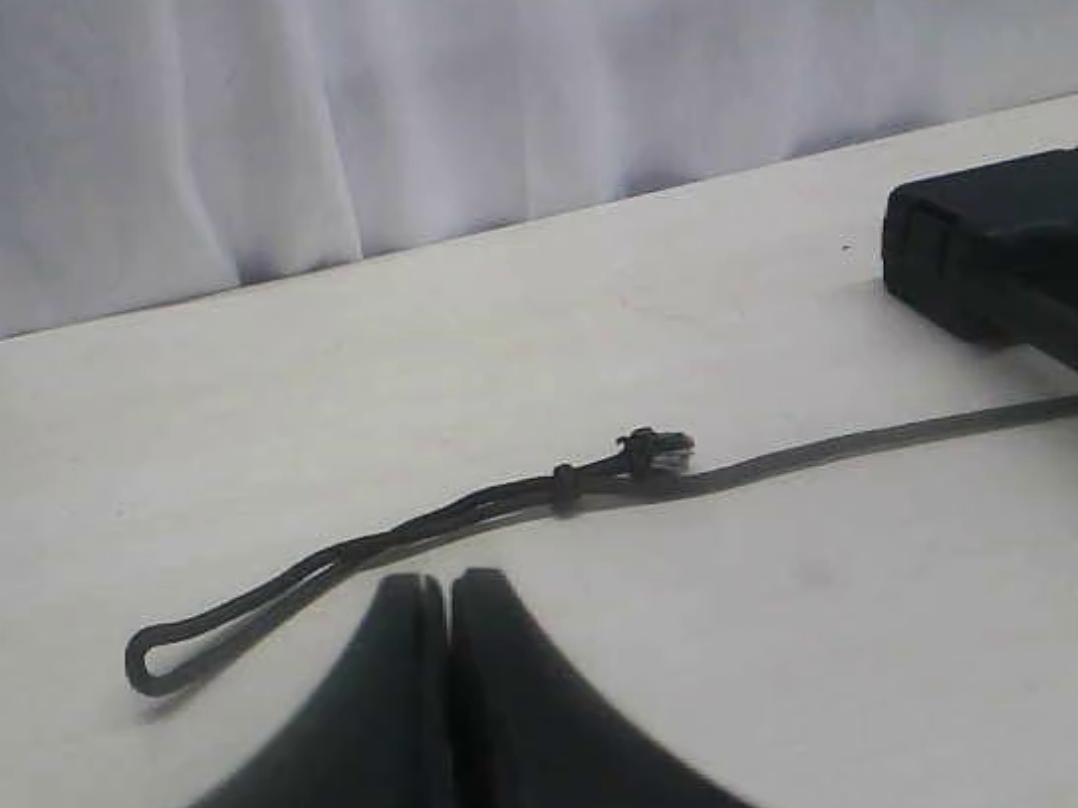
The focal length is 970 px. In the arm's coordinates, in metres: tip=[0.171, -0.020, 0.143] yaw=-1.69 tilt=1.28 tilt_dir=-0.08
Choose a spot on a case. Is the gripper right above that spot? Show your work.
Case: pixel (989, 255)
Spot straight below the gripper: below the image
Gap right in the image ≈ 0.232 m
Gap up in the image ≈ 0.324 m
Image right, in the arm's axes = (cos(yaw), sin(yaw)) = (cos(-1.69), sin(-1.69)) = (-0.119, -0.993)
Image up, in the arm's axes = (-sin(yaw), cos(yaw)) = (0.993, -0.119)
Move = gap right * image right + gap up * image up = 0.232 * (-0.119, -0.993) + 0.324 * (0.993, -0.119) = (0.294, -0.269) m
Target = tip + move = (0.171, -0.020) + (0.294, -0.269) = (0.465, -0.289) m
Distance to move = sqrt(0.294^2 + (-0.269)^2) = 0.398 m
Lined up (within 0.02 m)? 0.398 >= 0.02, so no
